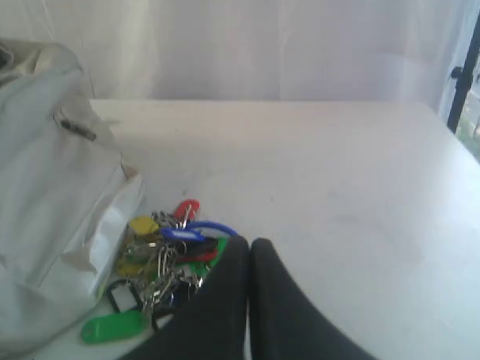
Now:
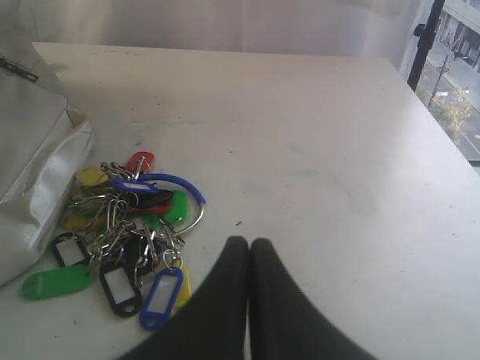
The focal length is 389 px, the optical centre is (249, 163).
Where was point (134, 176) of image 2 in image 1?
[182, 224]
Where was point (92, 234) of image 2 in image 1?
[144, 281]
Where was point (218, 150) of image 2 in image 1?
[259, 197]
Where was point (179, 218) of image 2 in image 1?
hidden
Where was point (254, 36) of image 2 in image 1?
[290, 85]
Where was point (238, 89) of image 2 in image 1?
[276, 137]
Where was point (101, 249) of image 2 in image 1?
[153, 296]
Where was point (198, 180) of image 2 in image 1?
[241, 227]
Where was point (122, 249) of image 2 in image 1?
[172, 296]
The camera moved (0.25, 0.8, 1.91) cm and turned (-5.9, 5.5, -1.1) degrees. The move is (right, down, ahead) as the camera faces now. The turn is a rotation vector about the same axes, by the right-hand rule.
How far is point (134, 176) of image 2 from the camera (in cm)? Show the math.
Match in image 1: (182, 224)
Lens distortion: small
Corrected for the turn = (182, 224) rotated by (5.9, -5.5, 1.1) degrees = (143, 183)
Disparity in x = 143 - 134 = 9 px, too small to triangulate
Depth ≈ 38.1 cm
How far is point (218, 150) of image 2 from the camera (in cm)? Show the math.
Match in image 1: (259, 197)
Lens distortion: small
Corrected for the turn = (259, 197) rotated by (5.9, -5.5, 1.1) degrees = (221, 157)
Disparity in y = 157 - 150 = 7 px, too small to triangulate
Depth ≈ 44.9 cm
